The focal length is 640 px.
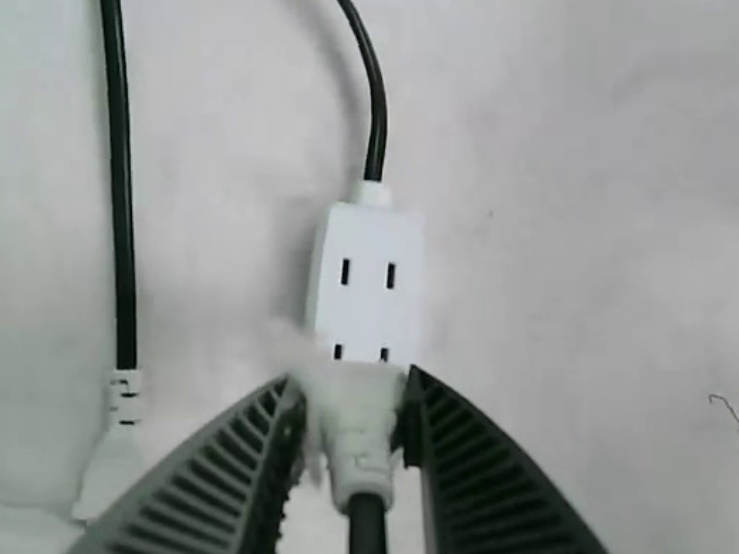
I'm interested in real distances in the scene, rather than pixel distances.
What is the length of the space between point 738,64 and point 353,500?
163 millimetres

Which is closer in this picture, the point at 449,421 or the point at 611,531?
the point at 449,421

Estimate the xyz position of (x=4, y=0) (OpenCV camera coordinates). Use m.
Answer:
(-0.096, -0.073, 0.166)

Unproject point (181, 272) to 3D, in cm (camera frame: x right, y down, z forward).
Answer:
(-5.2, -0.1, 17.5)

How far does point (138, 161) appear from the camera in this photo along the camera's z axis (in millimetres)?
172

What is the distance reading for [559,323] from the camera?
0.185 metres

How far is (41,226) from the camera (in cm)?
17.0

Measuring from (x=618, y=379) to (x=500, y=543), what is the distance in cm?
11.4

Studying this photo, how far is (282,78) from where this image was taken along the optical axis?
6.89 inches

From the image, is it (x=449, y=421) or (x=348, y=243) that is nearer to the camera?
(x=449, y=421)

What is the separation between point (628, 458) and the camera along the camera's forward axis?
0.620ft

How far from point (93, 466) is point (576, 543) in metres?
0.135

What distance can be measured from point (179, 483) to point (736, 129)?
0.574ft

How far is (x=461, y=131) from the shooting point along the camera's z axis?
0.180 m

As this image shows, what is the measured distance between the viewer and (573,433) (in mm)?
187

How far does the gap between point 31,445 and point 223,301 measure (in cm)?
6.4

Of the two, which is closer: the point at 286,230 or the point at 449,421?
the point at 449,421

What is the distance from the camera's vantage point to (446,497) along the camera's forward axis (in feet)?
0.316

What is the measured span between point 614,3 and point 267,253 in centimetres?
11.8

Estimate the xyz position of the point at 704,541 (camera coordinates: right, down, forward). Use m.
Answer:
(0.097, 0.077, 0.193)

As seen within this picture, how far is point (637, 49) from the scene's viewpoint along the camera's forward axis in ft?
0.597
